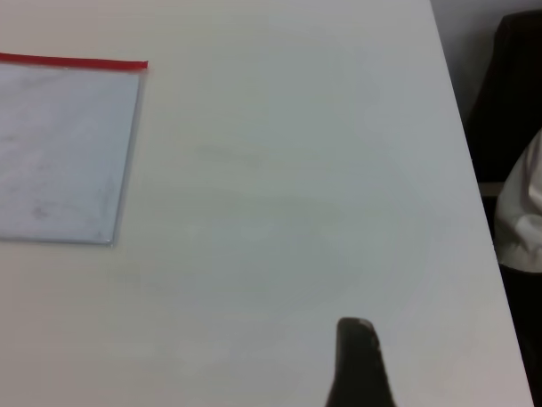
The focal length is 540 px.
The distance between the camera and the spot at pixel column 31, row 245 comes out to 49.8cm.
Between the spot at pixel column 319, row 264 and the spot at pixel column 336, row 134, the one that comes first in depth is the spot at pixel column 319, row 264.
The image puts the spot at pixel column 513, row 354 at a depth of 49.2cm.
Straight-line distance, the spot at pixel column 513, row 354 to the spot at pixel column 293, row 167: 27.4cm.
